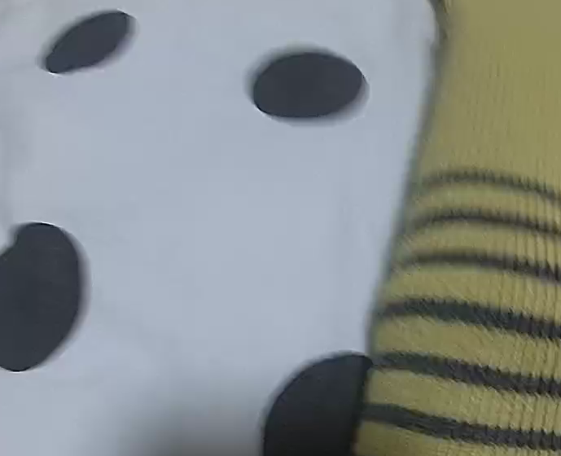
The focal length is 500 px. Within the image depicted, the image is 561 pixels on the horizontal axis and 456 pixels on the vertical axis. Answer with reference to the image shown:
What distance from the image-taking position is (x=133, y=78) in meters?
0.26

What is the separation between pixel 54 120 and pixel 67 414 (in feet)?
0.52

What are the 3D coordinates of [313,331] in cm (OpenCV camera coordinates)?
(1.2, 3.7, 18.0)

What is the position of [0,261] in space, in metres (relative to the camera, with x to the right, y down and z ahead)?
(-0.126, 0.008, 0.203)

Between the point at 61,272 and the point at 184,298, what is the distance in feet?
0.19

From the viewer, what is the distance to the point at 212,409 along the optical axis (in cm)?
16.5

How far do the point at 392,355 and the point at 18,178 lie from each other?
198mm

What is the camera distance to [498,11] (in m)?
0.21

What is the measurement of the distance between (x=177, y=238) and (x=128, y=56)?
137 millimetres

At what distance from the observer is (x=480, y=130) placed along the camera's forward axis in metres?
0.16

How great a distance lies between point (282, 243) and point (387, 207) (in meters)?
0.05

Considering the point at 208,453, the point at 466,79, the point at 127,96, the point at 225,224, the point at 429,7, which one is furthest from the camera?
the point at 429,7

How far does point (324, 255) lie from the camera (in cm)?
19.7

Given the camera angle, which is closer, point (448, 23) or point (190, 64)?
point (448, 23)

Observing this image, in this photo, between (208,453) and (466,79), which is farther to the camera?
(466,79)

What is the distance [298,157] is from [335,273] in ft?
0.20

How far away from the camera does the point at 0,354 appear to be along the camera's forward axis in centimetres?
17.9

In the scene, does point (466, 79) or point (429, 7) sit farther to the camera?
point (429, 7)

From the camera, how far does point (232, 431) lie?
161mm

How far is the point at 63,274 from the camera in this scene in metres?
0.20

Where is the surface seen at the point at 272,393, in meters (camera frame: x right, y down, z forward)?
(-0.003, 0.057, 0.168)

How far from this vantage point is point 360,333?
0.587 ft

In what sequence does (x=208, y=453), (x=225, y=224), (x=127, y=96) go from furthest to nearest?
1. (x=127, y=96)
2. (x=225, y=224)
3. (x=208, y=453)
